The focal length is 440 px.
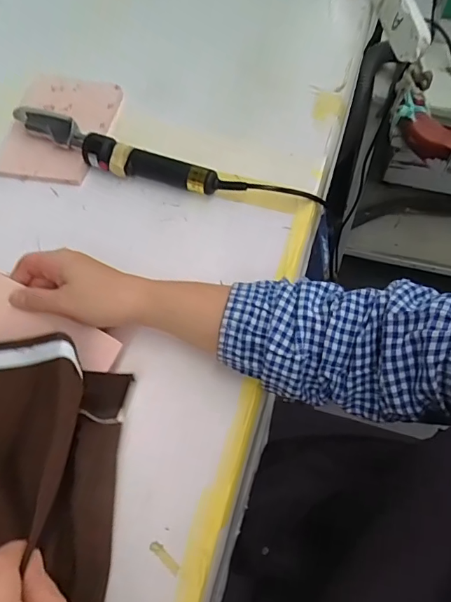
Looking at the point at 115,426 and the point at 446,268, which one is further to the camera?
the point at 446,268

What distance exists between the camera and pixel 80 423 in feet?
1.166

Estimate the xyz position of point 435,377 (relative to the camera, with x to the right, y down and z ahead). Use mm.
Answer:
(154, 56, 306)

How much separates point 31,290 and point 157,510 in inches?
8.93

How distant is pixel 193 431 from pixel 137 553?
10.6 cm

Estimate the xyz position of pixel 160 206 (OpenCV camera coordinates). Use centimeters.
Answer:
(-7.5, -11.1, 54.6)

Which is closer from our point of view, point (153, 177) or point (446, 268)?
point (153, 177)

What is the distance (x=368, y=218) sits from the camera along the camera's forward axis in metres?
1.256

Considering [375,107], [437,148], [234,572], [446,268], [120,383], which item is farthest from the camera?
[446,268]

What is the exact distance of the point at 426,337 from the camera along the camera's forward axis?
310 mm

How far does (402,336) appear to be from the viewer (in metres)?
0.334

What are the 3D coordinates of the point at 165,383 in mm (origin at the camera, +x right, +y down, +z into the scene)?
(-54, 78, 412)

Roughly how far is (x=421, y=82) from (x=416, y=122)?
3.48 inches

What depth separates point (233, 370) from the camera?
0.418 metres

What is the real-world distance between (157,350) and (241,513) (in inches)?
8.18

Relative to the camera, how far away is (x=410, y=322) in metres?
0.332

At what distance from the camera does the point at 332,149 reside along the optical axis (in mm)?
624

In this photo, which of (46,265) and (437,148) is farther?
(437,148)

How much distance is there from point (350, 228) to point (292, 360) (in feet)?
3.192

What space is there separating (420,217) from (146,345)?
3.628ft

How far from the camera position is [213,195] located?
1.758 feet

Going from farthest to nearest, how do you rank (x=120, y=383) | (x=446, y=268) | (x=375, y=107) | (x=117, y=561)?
(x=446, y=268) → (x=375, y=107) → (x=120, y=383) → (x=117, y=561)

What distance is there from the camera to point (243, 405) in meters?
0.410
